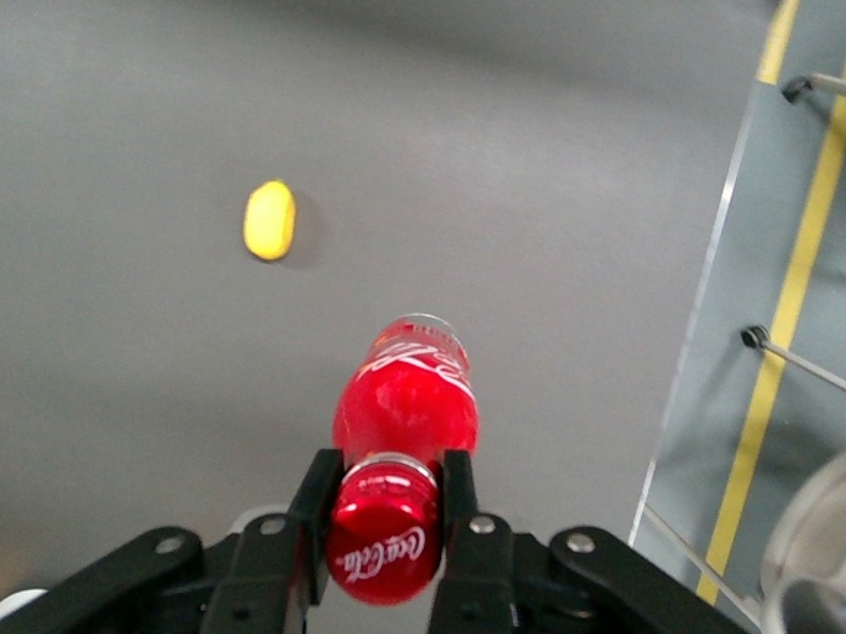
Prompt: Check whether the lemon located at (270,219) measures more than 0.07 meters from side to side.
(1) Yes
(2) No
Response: (2) No

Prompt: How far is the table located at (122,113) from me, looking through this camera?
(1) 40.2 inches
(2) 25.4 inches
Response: (2) 25.4 inches

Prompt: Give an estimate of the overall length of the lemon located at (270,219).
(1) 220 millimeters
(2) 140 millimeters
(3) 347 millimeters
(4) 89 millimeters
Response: (4) 89 millimeters

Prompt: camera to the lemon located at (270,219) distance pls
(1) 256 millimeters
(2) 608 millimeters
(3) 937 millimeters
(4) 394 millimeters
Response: (2) 608 millimeters

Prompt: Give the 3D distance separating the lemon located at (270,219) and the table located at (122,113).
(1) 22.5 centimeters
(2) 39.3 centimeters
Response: (1) 22.5 centimeters

